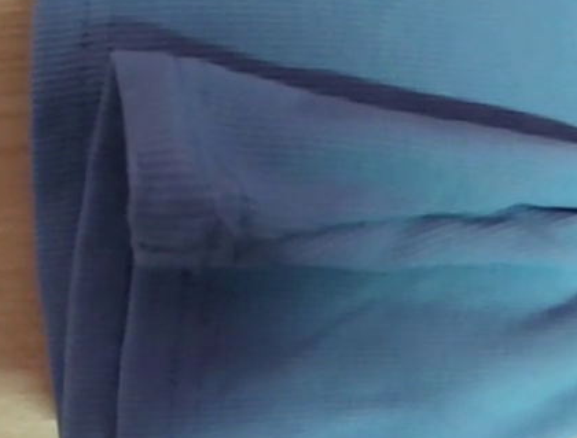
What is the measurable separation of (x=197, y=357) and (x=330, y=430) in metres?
0.037

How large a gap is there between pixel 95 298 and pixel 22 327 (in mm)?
19

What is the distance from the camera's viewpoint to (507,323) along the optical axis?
0.457 feet

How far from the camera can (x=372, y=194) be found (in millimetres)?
125

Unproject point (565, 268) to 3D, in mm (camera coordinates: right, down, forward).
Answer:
(74, 13, 141)

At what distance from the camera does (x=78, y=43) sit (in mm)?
110

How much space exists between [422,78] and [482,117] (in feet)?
0.062

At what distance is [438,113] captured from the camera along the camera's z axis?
0.431 ft

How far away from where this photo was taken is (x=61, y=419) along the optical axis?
0.390 feet

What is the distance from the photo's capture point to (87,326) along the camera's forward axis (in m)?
0.117

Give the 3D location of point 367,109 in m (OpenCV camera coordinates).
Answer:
(0.017, -0.024, 0.125)

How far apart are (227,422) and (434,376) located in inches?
2.02

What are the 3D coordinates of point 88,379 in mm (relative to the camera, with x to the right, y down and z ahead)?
(-44, 35, 119)

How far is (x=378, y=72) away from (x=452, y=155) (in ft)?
0.083

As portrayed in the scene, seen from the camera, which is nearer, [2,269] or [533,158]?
[2,269]

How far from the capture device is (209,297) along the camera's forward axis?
0.401 feet

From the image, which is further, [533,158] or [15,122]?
[533,158]

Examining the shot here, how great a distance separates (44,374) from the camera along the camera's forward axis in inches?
4.65

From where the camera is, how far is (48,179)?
0.112 meters

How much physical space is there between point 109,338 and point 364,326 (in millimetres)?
58

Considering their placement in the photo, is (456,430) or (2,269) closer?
(2,269)
